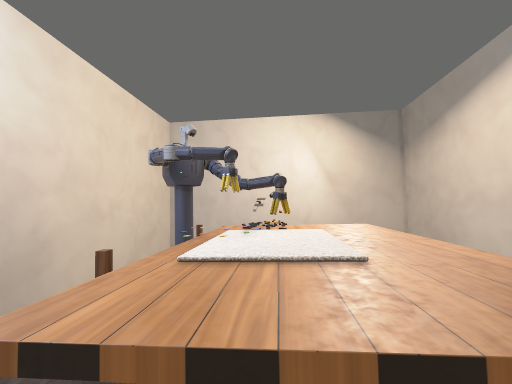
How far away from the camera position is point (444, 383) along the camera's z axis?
0.947ft

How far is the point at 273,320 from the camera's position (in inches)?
15.20

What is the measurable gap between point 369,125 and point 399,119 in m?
0.500

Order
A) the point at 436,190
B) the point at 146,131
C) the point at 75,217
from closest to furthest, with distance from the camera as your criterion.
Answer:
the point at 75,217 → the point at 436,190 → the point at 146,131

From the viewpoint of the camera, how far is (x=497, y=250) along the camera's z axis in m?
2.404

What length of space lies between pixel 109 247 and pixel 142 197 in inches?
36.16

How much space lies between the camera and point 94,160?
8.751ft

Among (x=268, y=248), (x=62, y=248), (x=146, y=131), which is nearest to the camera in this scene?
(x=268, y=248)

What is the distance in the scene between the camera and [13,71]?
186.9 cm

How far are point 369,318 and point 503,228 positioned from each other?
292.3 centimetres

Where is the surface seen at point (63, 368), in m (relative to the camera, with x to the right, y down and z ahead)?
(-0.262, 0.240, 0.334)

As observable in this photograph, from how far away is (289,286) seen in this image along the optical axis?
54.2 cm

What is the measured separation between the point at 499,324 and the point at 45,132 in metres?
2.876

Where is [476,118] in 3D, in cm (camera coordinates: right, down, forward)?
(234.7, -78.2, 261.2)

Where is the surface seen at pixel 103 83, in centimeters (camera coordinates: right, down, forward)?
(-176.5, -125.6, 284.0)

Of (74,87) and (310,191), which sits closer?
(74,87)

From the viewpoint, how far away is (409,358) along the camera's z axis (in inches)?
11.55

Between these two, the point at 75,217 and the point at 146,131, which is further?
the point at 146,131

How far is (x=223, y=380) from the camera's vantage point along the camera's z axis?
313mm

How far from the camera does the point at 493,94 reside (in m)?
2.400

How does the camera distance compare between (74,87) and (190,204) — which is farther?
(74,87)

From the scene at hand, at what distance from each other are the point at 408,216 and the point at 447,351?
439.6 centimetres

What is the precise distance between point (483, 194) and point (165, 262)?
3.189 meters
